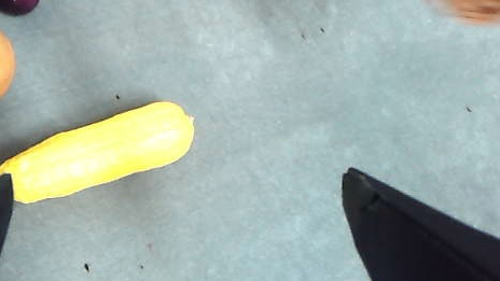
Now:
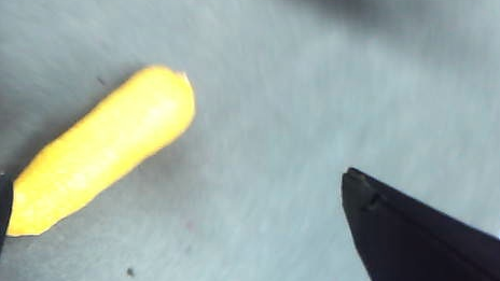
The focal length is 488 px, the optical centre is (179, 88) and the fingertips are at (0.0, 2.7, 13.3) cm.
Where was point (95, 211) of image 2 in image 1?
[76, 203]
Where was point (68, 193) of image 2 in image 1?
[65, 175]
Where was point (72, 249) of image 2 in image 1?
[45, 228]
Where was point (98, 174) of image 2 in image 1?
[94, 171]
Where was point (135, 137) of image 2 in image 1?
[136, 151]
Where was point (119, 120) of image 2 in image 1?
[127, 132]
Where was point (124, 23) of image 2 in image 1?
[153, 58]
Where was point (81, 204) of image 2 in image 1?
[70, 191]
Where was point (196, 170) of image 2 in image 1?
[171, 201]
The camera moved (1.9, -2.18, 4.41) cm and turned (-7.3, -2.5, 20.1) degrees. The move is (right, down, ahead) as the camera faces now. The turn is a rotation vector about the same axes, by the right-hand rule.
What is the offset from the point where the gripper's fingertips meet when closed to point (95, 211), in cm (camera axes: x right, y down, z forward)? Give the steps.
In image 1: (76, 203)
Lens distortion: small
Corrected for the turn = (76, 203) rotated by (7.3, 2.5, -20.1) degrees = (134, 163)
Shift in y = 163 - 211 = -48 px
Pixels from centre = 163 - 88 = 75 px
Depth = (focal length × move down - pixels from centre × move ahead) / shift = (488 × (-2.18) - 75 × 4.41) / (-48) = (-1063.84 - 330.75) / (-48) = -1394.59 / (-48) = 29.1 cm
Right of the camera = (x - centre x) × depth / focal length = (95 - 179) × 29.1 / 488 = -5.0 cm
Down from the camera = (y - centre y) × depth / focal length = (211 - 88) × 29.1 / 488 = 7.3 cm
Offset = (right, down, depth) - fingertips = (-5.0, 7.3, 29.1) - (0.0, 2.7, 13.3) = (-5.0, 4.6, 15.8) cm
Would the fingertips close on that exact spot? no
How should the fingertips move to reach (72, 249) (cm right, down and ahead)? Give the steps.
In image 1: (45, 228)
Lens distortion: small
Corrected for the turn = (45, 228) rotated by (7.3, 2.5, -20.1) degrees = (114, 195)
Shift in y = 195 - 249 = -54 px
Pixels from centre = 195 - 88 = 107 px
Depth = (focal length × move down - pixels from centre × move ahead) / shift = (488 × (-2.18) - 107 × 4.41) / (-54) = (-1063.84 - 471.87) / (-54) = -1535.71 / (-54) = 28.4 cm
Right of the camera = (x - centre x) × depth / focal length = (72 - 179) × 28.4 / 488 = -6.2 cm
Down from the camera = (y - centre y) × depth / focal length = (249 - 88) × 28.4 / 488 = 9.4 cm
Offset = (right, down, depth) - fingertips = (-6.2, 9.4, 28.4) - (0.0, 2.7, 13.3) = (-6.2, 6.7, 15.1) cm
Would the fingertips close on that exact spot? no
